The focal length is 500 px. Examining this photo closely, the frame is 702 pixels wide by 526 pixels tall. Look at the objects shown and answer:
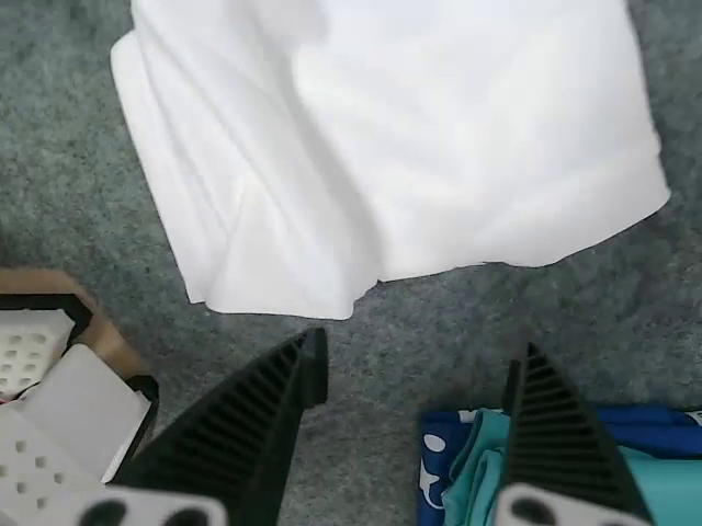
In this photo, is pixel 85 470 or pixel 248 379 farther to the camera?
pixel 85 470

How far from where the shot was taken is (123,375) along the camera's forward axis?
24.2 cm

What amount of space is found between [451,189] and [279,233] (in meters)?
0.075

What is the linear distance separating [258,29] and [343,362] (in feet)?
0.507

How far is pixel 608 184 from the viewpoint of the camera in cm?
19.5

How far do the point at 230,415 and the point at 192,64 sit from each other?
144 millimetres

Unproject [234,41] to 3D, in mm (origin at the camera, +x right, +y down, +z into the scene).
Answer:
(-42, -81, 186)

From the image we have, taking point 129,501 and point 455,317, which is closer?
point 129,501

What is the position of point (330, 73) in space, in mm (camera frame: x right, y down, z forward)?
(-6, -72, 193)

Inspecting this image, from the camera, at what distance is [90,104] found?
19.3 cm

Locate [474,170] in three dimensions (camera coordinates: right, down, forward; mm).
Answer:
(53, -37, 207)

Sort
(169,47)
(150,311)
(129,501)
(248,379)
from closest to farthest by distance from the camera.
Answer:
1. (129,501)
2. (248,379)
3. (169,47)
4. (150,311)

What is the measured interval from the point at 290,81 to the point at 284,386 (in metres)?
0.128

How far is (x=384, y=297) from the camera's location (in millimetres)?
236

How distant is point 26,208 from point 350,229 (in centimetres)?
13.5

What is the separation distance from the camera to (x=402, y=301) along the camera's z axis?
0.237 meters

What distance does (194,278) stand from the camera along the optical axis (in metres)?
0.223

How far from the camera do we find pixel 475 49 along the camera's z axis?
0.193 metres

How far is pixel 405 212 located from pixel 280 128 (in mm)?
63

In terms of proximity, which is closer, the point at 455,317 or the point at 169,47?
the point at 169,47

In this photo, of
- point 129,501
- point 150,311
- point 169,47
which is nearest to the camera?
point 129,501

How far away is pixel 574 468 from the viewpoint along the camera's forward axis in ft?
0.270

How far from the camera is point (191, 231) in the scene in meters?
0.215
